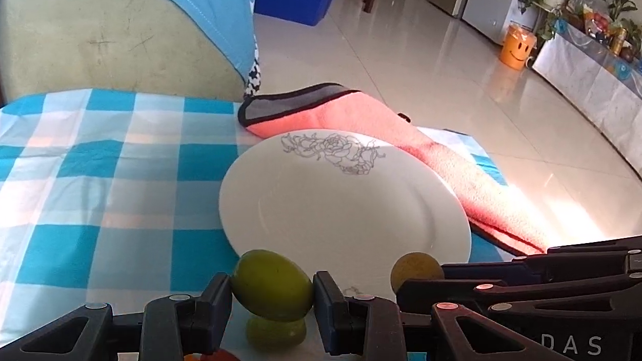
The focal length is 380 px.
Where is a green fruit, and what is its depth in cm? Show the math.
Position in the image: (267, 282)
Endpoints: (258, 316), (287, 259)
Span in pixels = sqrt((287 - 258)^2 + (316 - 259)^2) = 64 px
Actual span: about 2.4 cm
Distance from the camera = focal length * actual span / span in pixels = 380 * 2.4 / 64 = 14.2 cm
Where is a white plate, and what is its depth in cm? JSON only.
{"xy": [341, 203], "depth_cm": 31.5}
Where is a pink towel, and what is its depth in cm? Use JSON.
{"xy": [495, 213], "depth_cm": 31.0}
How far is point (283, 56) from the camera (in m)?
1.39
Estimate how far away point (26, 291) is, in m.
0.21
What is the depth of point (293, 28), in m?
1.65
